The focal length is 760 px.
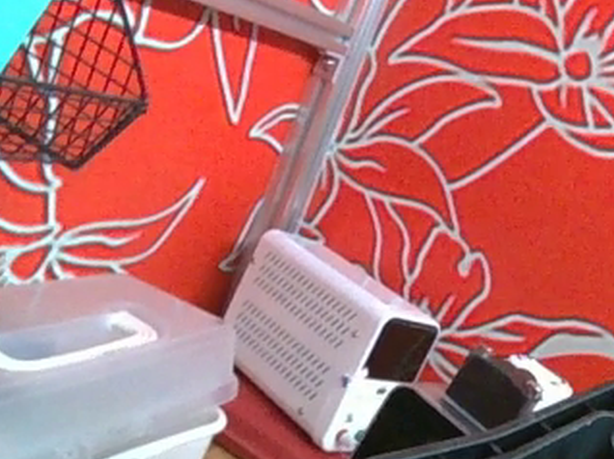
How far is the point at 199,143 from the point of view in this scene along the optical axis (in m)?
0.745

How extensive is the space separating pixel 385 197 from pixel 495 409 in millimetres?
609

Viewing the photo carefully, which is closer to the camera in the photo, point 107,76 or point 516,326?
point 107,76

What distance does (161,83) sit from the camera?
67.9cm

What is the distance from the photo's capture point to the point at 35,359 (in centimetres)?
50.0

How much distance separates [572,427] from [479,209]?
0.619 meters

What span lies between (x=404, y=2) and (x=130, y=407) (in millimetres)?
489

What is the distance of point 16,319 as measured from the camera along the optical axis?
541 mm

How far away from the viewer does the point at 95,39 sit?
0.615 m

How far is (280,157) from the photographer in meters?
0.842

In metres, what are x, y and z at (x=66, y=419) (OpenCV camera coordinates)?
(-0.148, 0.120, 0.491)

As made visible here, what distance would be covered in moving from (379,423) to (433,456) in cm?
9.3

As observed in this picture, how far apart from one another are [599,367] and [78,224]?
0.484 m

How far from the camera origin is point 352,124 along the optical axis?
2.712 ft

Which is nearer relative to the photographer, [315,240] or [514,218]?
[514,218]

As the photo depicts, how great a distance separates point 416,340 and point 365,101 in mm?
273

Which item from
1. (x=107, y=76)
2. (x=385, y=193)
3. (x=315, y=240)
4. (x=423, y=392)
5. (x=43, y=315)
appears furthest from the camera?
(x=315, y=240)

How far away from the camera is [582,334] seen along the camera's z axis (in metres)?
0.678

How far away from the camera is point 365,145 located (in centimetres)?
81.8

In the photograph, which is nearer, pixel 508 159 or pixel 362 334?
pixel 362 334

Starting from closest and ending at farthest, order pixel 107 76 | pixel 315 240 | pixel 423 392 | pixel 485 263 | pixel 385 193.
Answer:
pixel 423 392
pixel 107 76
pixel 485 263
pixel 385 193
pixel 315 240

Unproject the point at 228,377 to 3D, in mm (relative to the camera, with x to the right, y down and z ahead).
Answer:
(-62, 120, 621)

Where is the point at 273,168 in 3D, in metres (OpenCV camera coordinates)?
(-0.033, -0.065, 0.843)
